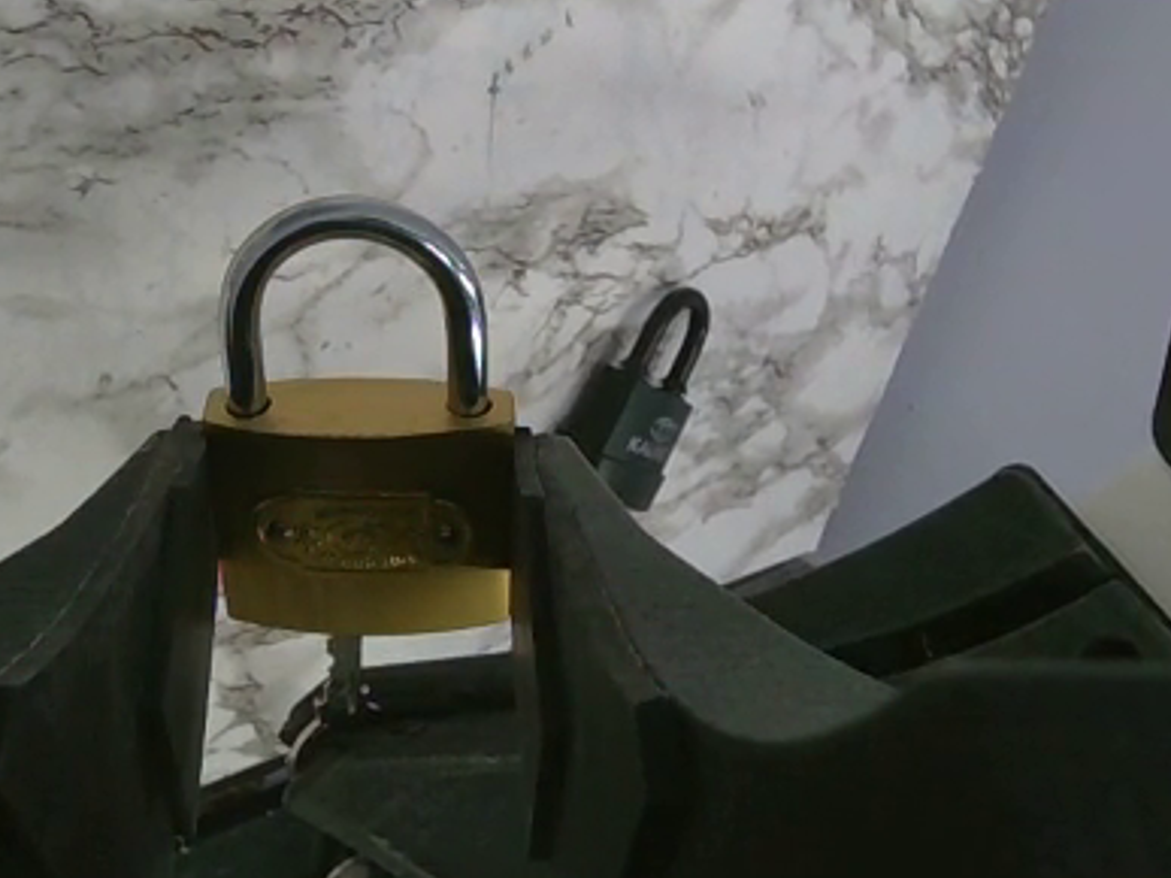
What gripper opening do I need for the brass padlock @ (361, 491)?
~3.6 centimeters

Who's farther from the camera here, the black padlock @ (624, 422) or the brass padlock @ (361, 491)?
The black padlock

